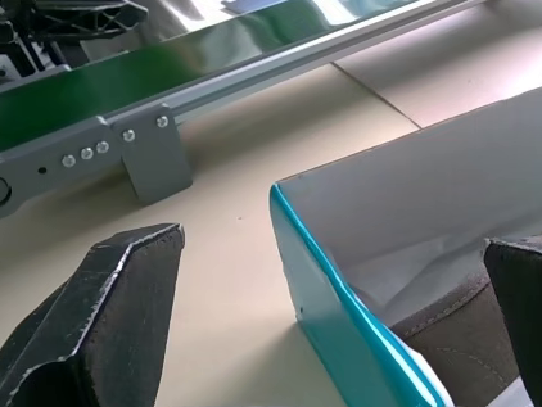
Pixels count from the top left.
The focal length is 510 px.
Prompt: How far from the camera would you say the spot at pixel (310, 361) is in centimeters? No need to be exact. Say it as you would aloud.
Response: twenty-five centimetres

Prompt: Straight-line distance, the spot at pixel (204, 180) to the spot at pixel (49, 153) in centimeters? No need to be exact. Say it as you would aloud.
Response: twelve centimetres

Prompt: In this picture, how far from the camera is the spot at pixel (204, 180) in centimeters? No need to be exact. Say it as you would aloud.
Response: thirty-nine centimetres

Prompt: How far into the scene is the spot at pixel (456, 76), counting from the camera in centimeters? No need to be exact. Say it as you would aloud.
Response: forty-six centimetres

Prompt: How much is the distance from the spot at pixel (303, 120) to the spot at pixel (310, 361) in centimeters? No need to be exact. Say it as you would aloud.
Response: twenty-five centimetres

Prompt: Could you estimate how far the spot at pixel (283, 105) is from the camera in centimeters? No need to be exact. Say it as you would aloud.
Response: forty-seven centimetres

